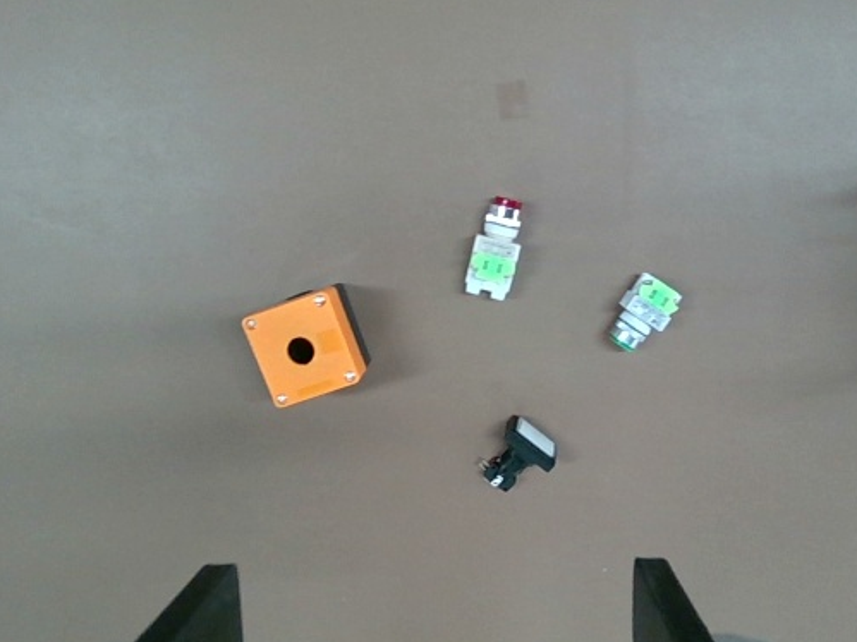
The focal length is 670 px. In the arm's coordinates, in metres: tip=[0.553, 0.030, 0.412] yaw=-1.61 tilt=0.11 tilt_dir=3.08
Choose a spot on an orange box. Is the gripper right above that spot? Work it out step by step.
Orange box: at (308, 344)
Spot straight below the gripper: (471, 301)
Error right in the picture ≈ -0.130 m
Error up in the picture ≈ -0.023 m
Picture right, in the arm's axes = (cos(yaw), sin(yaw)) = (cos(-1.61), sin(-1.61)) = (-0.039, -0.999)
Picture up, in the arm's axes = (-sin(yaw), cos(yaw)) = (0.999, -0.039)
Move = error right · picture right + error up · picture up = -0.130 · (-0.039, -0.999) + (-0.023) · (0.999, -0.039) = (-0.018, 0.131) m
Target = tip + move = (0.553, 0.030) + (-0.018, 0.131) = (0.535, 0.161) m
Length of the move = √((-0.018)² + 0.131²) = 0.132 m
Lined up (within 0.02 m)? 0.132 ≥ 0.02, so no
